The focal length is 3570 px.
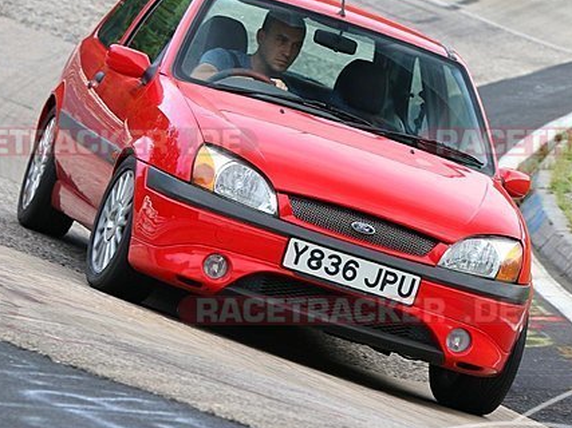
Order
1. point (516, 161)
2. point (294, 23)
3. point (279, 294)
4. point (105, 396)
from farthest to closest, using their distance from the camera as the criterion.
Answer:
point (516, 161) → point (294, 23) → point (279, 294) → point (105, 396)

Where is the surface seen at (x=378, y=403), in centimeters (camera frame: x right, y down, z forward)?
(37, 76, 1436)

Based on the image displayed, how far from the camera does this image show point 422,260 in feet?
49.2

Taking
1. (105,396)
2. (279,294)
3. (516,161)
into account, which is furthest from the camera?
(516,161)

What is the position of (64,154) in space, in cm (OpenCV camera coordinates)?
(-118, -32, 1902)

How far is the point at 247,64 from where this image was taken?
17.4 m

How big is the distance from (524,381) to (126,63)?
8.65ft

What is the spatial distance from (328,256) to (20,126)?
547 inches

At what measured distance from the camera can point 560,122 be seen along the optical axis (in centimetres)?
3489

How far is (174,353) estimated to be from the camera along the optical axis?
1354 cm

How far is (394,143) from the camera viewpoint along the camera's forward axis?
1676cm

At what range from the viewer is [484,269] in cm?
1531

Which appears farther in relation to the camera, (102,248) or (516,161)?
(516,161)

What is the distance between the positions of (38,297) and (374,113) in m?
3.25

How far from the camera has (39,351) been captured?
12578 millimetres

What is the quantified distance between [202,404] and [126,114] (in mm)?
5319

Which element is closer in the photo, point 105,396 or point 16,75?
point 105,396

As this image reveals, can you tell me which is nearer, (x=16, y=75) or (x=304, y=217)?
(x=304, y=217)

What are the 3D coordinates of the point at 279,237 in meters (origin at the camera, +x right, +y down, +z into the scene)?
(-0.03, 0.10, 14.73)

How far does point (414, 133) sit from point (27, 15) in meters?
18.9

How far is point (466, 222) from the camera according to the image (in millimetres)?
15326

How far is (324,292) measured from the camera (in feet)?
48.5

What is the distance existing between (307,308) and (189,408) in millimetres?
3044
